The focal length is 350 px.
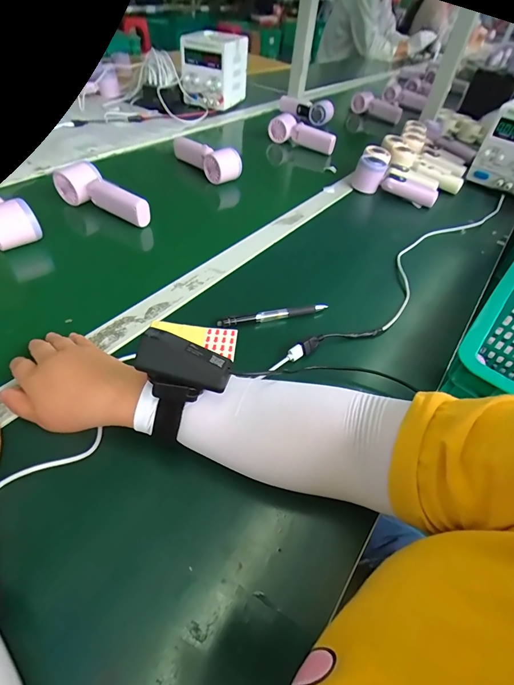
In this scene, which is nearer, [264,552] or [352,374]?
[264,552]

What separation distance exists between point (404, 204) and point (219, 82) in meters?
0.654

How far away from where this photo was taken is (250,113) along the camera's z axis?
1058 millimetres

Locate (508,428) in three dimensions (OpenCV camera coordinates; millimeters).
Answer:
(143, 49, 200)

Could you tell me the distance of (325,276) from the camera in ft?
1.897

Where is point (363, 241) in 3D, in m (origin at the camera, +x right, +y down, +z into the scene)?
(0.181, -0.171, 0.598)

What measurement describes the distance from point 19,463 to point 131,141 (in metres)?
0.762

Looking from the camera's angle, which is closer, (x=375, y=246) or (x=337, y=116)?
(x=375, y=246)

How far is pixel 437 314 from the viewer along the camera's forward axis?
495 millimetres

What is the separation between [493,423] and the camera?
207 mm

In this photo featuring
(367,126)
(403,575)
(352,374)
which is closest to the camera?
(403,575)

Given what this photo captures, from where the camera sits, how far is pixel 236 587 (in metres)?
0.248

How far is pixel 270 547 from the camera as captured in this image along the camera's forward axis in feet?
0.877

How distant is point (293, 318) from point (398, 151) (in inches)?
21.50

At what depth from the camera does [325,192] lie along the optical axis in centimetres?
68.5

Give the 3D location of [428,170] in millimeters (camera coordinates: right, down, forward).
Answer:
(358, -359, 737)

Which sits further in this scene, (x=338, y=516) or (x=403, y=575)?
(x=338, y=516)

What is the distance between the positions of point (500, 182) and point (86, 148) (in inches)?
34.25

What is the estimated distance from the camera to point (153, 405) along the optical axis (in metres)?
0.275

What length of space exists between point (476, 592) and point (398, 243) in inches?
22.58

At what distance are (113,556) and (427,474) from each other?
0.800ft

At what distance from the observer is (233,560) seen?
0.259 meters

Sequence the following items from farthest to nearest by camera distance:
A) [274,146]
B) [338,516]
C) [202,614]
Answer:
1. [274,146]
2. [338,516]
3. [202,614]
